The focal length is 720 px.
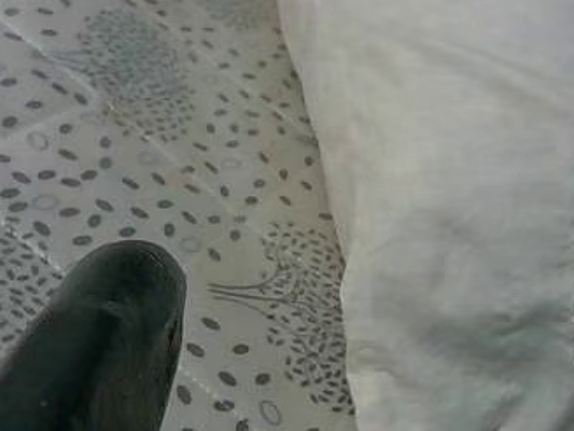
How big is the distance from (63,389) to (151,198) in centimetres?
29.5

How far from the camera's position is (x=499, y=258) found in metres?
0.288

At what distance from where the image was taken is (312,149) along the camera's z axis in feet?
1.468

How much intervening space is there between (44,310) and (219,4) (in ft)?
1.497

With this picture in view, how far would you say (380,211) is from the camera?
31.1cm

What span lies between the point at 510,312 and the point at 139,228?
173 mm

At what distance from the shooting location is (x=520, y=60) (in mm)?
307

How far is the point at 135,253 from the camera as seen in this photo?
9.9 centimetres

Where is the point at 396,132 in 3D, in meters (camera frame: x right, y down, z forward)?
(0.051, -0.038, 0.325)

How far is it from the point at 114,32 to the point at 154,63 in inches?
1.19

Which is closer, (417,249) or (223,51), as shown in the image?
(417,249)

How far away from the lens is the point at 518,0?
327 millimetres

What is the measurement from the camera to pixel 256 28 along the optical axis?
512 mm

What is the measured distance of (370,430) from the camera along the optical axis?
306mm

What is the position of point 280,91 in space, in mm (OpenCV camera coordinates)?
(-3, -81, 474)

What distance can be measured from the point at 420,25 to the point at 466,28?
0.025 metres

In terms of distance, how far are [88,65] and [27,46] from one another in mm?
32

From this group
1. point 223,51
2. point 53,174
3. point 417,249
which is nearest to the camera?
point 417,249

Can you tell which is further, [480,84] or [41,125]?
[41,125]

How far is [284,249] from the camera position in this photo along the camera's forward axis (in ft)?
1.243

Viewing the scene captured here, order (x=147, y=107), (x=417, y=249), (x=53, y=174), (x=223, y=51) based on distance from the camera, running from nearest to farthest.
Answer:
(x=417, y=249) < (x=53, y=174) < (x=147, y=107) < (x=223, y=51)

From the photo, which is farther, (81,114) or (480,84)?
(81,114)

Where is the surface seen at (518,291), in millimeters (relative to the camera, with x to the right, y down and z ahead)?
(96, 32, 288)
